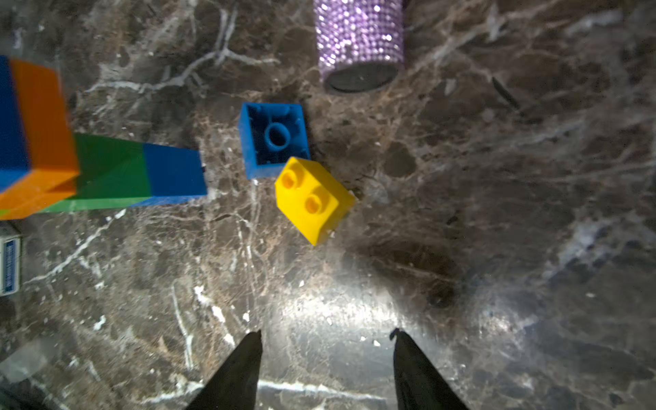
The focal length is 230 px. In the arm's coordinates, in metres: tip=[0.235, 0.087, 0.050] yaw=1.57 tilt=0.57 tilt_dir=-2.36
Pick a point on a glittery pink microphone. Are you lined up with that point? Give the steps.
Glittery pink microphone: pixel (358, 26)
Going straight down, the gripper lands at: (356, 299)
Error right in the picture ~ 0.010 m
Error up in the picture ~ 0.116 m
Picture right, in the arm's axes = (cos(yaw), sin(yaw)) = (cos(1.57), sin(1.57)) = (0.001, 1.000)
Picture up, in the arm's axes = (-sin(yaw), cos(yaw)) = (-1.000, 0.001)
Move = error right * picture right + error up * picture up = 0.010 * (0.001, 1.000) + 0.116 * (-1.000, 0.001) = (-0.116, 0.010) m
Goal = tip + move = (0.235, 0.087) + (-0.116, 0.010) = (0.119, 0.097) m
Length of the move = sqrt((-0.116)**2 + 0.010**2) = 0.116 m
Lined up (within 0.02 m)? 0.116 >= 0.02, so no
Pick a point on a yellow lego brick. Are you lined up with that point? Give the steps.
Yellow lego brick: pixel (313, 200)
Going straight down, the gripper lands at: (356, 299)
Error right in the picture ~ -0.013 m
Error up in the picture ~ 0.055 m
Picture right, in the arm's axes = (cos(yaw), sin(yaw)) = (cos(1.57), sin(1.57)) = (0.001, 1.000)
Picture up, in the arm's axes = (-sin(yaw), cos(yaw)) = (-1.000, 0.001)
Move = error right * picture right + error up * picture up = -0.013 * (0.001, 1.000) + 0.055 * (-1.000, 0.001) = (-0.055, -0.013) m
Goal = tip + move = (0.235, 0.087) + (-0.055, -0.013) = (0.180, 0.074) m
Length of the move = sqrt((-0.055)**2 + (-0.013)**2) = 0.057 m
Lined up (within 0.02 m)? 0.057 >= 0.02, so no
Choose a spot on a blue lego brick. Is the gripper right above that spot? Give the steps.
Blue lego brick: pixel (272, 124)
Going straight down, the gripper lands at: (356, 299)
Error right in the picture ~ -0.043 m
Error up in the picture ~ 0.092 m
Picture right, in the arm's axes = (cos(yaw), sin(yaw)) = (cos(1.57), sin(1.57)) = (0.001, 1.000)
Picture up, in the arm's axes = (-sin(yaw), cos(yaw)) = (-1.000, 0.001)
Move = error right * picture right + error up * picture up = -0.043 * (0.001, 1.000) + 0.092 * (-1.000, 0.001) = (-0.092, -0.043) m
Goal = tip + move = (0.235, 0.087) + (-0.092, -0.043) = (0.143, 0.044) m
Length of the move = sqrt((-0.092)**2 + (-0.043)**2) = 0.102 m
Lined up (within 0.02 m)? 0.102 >= 0.02, so no
